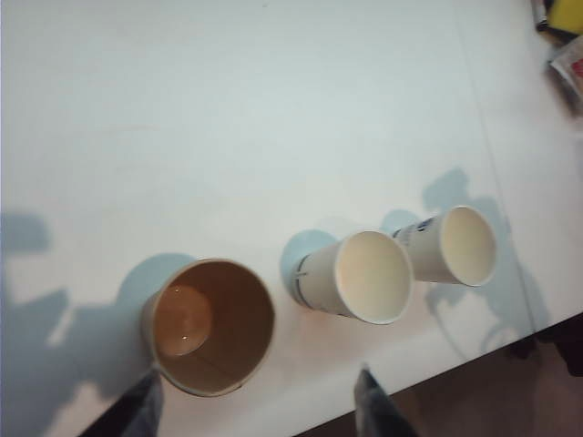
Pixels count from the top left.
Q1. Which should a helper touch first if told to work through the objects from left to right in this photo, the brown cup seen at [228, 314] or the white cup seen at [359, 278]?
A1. the brown cup

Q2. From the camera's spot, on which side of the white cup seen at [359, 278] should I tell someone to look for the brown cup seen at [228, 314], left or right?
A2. left

